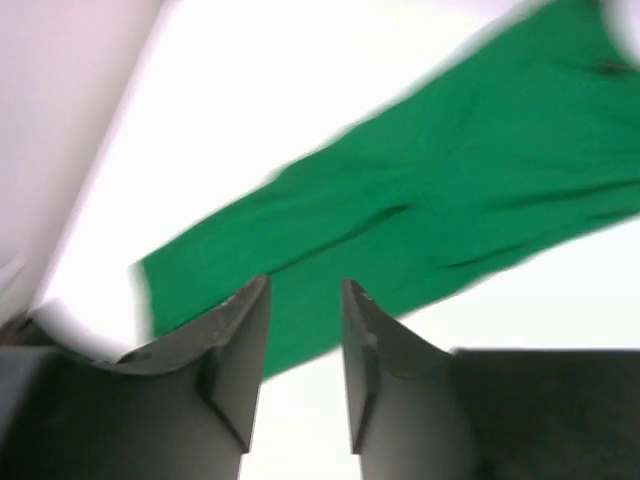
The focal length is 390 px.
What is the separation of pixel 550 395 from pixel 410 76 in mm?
441

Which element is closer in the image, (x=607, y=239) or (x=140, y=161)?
(x=607, y=239)

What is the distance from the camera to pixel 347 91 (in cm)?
45.4

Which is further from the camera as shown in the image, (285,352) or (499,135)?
(285,352)

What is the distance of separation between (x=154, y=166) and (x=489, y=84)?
0.469 meters

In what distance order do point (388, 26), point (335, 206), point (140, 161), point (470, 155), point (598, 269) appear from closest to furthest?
point (598, 269)
point (470, 155)
point (335, 206)
point (388, 26)
point (140, 161)

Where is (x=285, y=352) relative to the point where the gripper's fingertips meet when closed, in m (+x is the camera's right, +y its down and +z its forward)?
(-0.031, 0.096, 0.265)

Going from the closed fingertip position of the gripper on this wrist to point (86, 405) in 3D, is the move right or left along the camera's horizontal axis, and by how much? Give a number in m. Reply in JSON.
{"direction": "left", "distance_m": 0.017}

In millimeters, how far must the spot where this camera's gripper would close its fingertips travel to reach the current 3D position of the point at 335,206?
254

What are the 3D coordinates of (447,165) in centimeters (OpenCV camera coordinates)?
(11.7, -7.4, 36.1)

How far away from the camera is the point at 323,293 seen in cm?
39.9

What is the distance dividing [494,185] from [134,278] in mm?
486

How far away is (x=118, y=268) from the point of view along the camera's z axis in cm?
58.3

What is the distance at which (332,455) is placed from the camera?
0.384 metres

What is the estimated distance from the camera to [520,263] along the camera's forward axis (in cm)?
33.9

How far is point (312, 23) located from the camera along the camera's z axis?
49.7 cm

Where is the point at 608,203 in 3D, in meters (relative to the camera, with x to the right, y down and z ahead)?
(0.232, -0.034, 0.312)

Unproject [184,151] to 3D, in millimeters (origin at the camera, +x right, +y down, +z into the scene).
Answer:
(-196, -137, 564)

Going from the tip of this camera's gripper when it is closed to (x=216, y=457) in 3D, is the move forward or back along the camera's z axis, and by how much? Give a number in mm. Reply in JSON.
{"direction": "back", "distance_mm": 73}

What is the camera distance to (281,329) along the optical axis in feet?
1.358

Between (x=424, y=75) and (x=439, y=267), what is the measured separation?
0.681ft

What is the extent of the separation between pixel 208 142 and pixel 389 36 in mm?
273

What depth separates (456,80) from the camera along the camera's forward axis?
371 millimetres

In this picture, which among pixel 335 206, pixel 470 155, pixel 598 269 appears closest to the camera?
pixel 598 269

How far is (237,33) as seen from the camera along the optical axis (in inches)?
21.98

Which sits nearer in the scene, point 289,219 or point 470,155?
point 470,155

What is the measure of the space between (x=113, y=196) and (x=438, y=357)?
2.162 feet
